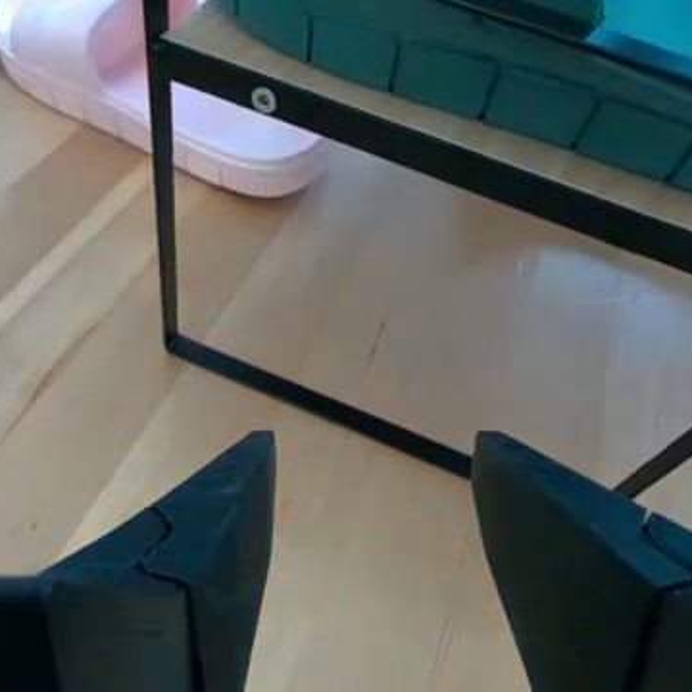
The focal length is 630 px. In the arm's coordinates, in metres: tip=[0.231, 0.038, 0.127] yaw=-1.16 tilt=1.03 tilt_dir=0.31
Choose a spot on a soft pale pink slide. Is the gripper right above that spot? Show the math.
Soft pale pink slide: at (70, 41)
Where the gripper would land: (263, 655)
Gap right in the picture ≈ -0.132 m
Gap up in the picture ≈ 0.307 m
Picture right, in the arm's axes = (cos(yaw), sin(yaw)) = (cos(-1.16), sin(-1.16)) = (0.399, -0.917)
Picture up, in the arm's axes = (-sin(yaw), cos(yaw)) = (0.917, 0.399)
Move = gap right * picture right + gap up * picture up = -0.132 * (0.399, -0.917) + 0.307 * (0.917, 0.399) = (0.229, 0.244) m
Goal = tip + move = (0.231, 0.038) + (0.229, 0.244) = (0.460, 0.282) m
Length of the move = sqrt(0.229^2 + 0.244^2) = 0.335 m
Lined up (within 0.02 m)? 0.335 >= 0.02, so no
